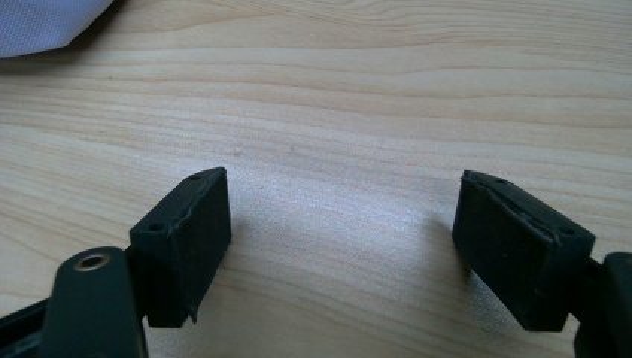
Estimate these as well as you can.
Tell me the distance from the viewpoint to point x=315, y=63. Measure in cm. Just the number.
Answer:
14.0
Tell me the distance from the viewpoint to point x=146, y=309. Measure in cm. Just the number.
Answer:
6.3
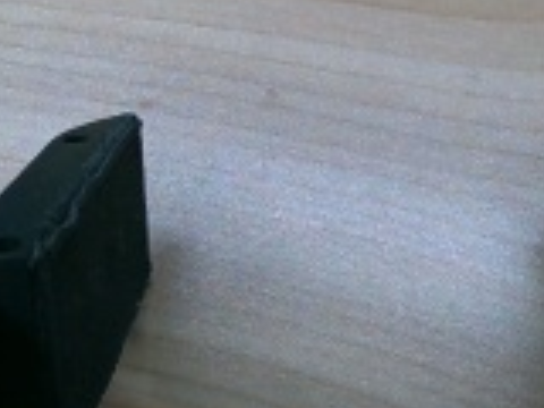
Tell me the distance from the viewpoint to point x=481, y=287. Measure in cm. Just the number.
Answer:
10.4
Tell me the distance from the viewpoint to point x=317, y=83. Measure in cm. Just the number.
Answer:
11.9
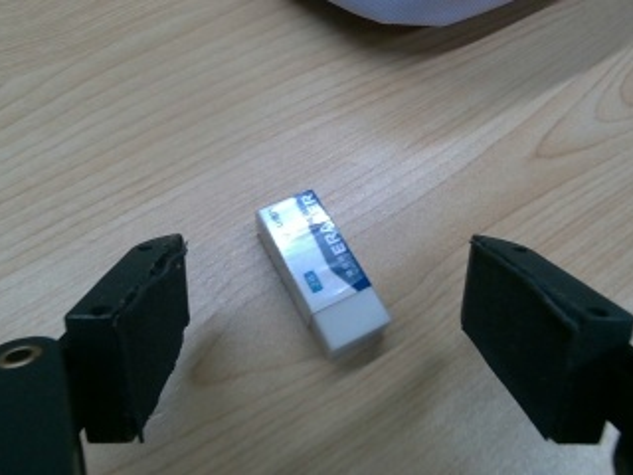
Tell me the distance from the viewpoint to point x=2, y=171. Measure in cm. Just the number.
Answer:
13.0
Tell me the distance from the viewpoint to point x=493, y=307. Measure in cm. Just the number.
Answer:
8.7
